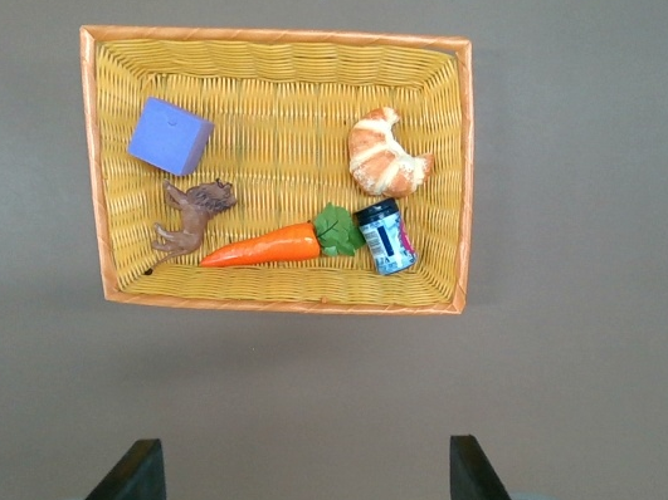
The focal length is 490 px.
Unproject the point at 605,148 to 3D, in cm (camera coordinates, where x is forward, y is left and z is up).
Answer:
(55.2, -31.0, 11.6)

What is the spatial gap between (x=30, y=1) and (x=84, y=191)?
8.38 inches

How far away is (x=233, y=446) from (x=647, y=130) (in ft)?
2.033

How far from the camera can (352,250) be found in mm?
544

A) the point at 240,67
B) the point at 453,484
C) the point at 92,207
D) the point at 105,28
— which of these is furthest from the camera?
the point at 92,207

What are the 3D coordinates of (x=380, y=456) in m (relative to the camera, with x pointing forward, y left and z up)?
(0.602, -0.059, -0.261)

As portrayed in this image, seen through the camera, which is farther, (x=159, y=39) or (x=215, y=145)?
(x=215, y=145)

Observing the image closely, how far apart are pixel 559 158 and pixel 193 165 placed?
41.1cm

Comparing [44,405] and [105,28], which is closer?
[105,28]

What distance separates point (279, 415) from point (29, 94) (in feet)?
1.559

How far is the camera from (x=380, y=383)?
591 mm

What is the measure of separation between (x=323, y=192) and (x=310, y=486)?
0.371m

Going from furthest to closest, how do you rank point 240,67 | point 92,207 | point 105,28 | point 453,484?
point 92,207
point 240,67
point 105,28
point 453,484

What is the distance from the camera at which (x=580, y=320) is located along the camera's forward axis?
57.6cm

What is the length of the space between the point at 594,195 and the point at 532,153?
0.088 meters

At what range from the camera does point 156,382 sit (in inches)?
23.51

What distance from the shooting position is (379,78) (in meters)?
0.533

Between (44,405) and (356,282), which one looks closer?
(356,282)

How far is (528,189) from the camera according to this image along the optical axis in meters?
0.559

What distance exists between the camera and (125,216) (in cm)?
53.5

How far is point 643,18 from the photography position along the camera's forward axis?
534 mm

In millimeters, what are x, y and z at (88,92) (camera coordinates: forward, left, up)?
(487, 242, 156)

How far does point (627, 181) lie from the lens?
55.5 cm
